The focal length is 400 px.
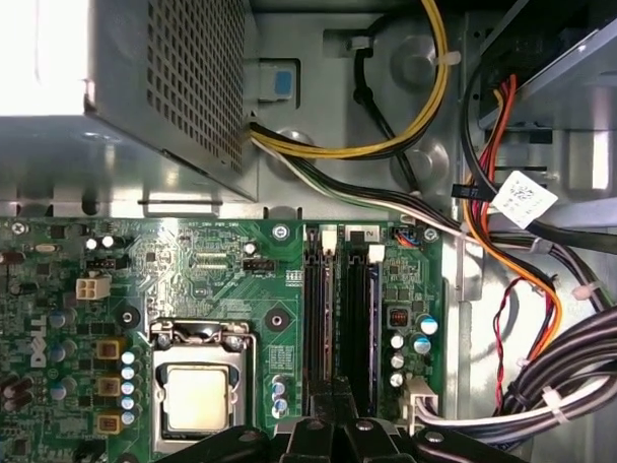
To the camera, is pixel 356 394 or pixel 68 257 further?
pixel 68 257

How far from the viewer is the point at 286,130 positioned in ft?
0.682

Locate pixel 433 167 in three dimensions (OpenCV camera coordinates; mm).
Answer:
(64, -33, 205)

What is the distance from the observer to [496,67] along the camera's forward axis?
0.152 meters

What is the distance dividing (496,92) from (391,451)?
142mm

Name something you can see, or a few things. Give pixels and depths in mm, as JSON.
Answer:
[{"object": "processor socket", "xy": [198, 395], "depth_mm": 191}, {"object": "green motherboard", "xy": [217, 276], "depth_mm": 198}, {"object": "dark navy ram", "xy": [376, 317], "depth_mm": 177}]

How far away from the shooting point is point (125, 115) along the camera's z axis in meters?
0.067

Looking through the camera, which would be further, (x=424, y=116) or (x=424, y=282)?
(x=424, y=282)

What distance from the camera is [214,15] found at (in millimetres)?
125

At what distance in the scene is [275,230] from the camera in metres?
0.198

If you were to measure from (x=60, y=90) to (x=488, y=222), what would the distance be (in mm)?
159

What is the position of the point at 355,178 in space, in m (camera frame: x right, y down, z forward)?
(0.024, -0.027, 0.203)

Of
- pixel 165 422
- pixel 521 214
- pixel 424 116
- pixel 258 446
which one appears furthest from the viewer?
pixel 165 422

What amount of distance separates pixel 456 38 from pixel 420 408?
17.8 centimetres

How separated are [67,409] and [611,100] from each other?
0.921 feet

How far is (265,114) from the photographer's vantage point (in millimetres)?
209

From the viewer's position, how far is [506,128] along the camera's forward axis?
7.72 inches

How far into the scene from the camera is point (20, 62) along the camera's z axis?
5.7 cm
